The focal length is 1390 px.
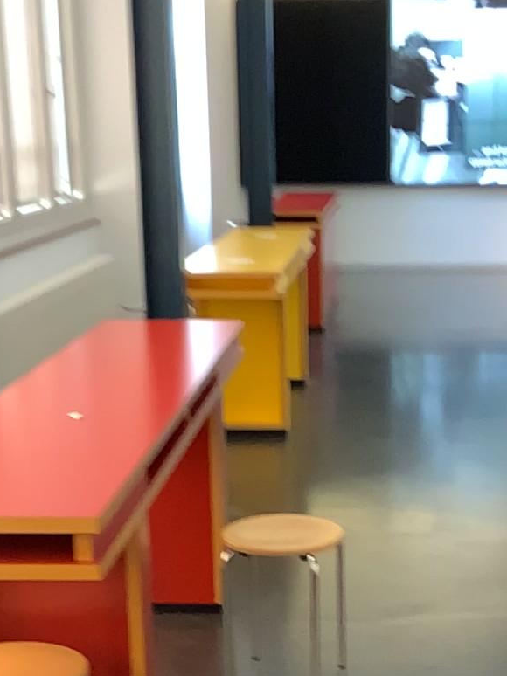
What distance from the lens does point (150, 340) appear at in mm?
4320

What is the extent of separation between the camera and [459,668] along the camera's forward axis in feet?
13.1

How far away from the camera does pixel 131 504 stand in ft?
8.95

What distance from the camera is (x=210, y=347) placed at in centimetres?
430
